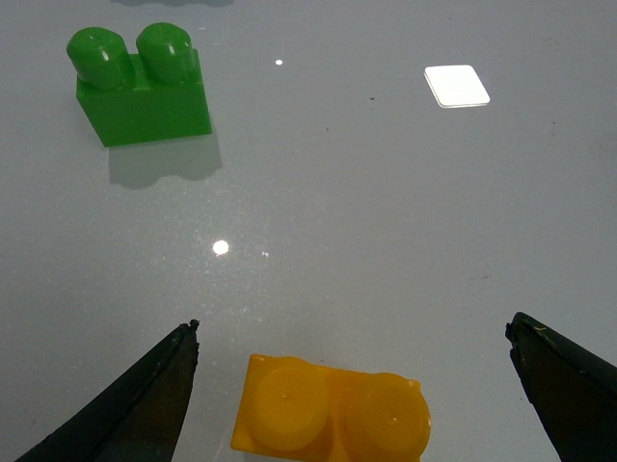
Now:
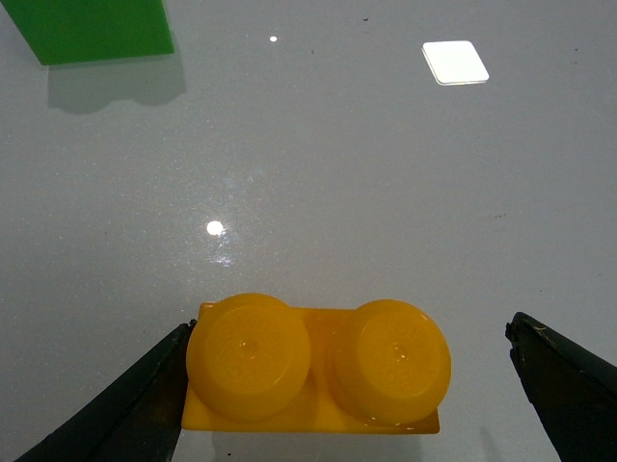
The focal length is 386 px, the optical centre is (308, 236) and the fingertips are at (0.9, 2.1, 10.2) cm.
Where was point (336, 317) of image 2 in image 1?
[349, 377]
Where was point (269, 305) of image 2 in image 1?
[303, 368]
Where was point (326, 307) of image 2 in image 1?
[342, 367]
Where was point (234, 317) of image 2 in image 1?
[278, 375]
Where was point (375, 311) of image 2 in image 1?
[378, 382]
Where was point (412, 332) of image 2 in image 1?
[403, 401]
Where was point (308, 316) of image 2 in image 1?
[328, 374]
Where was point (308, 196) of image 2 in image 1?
[324, 260]
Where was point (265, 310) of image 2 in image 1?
[300, 372]
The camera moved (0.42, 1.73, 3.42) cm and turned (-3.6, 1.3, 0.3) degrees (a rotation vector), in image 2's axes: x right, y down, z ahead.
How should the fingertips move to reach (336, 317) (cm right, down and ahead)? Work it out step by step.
Match in image 1: (349, 377)
Lens distortion: small
Without the rotation = (349, 377) rotated by (3.6, -1.3, -0.3) degrees = (340, 350)
Parallax in y = 350 - 317 = 33 px
Pixels from centre = 350 - 236 = 114 px
Depth = (focal length * move down - pixels from centre * move ahead) / parallax = (386 * 1.73 - 114 * 3.42) / 33 = (667.78 - 389.88) / 33 = 277.9 / 33 = 8.4 cm
Right of the camera = (x - centre x) * depth / focal length = (336 - 308) * 8.4 / 386 = 0.6 cm
Down from the camera = (y - centre y) * depth / focal length = (317 - 236) * 8.4 / 386 = 1.8 cm
From the fingertips = (right, down, depth) - fingertips = (0.6, 1.8, 8.4) - (0.9, 2.1, 10.2) = (-0.3, -0.3, -1.8) cm
If I closed now, would that point be between the fingertips? maybe
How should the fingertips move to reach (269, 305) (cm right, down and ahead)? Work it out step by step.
Match in image 1: (303, 368)
Lens distortion: small
Without the rotation = (303, 368) rotated by (3.6, -1.3, -0.3) degrees = (295, 342)
Parallax in y = 342 - 305 = 37 px
Pixels from centre = 342 - 236 = 106 px
Depth = (focal length * move down - pixels from centre * move ahead) / parallax = (386 * 1.73 - 106 * 3.42) / 37 = (667.78 - 362.52) / 37 = 305.26 / 37 = 8.3 cm
Right of the camera = (x - centre x) * depth / focal length = (269 - 308) * 8.3 / 386 = -0.8 cm
Down from the camera = (y - centre y) * depth / focal length = (305 - 236) * 8.3 / 386 = 1.5 cm
From the fingertips = (right, down, depth) - fingertips = (-0.8, 1.5, 8.3) - (0.9, 2.1, 10.2) = (-1.7, -0.6, -1.9) cm
If I closed now, would that point be between the fingertips? maybe
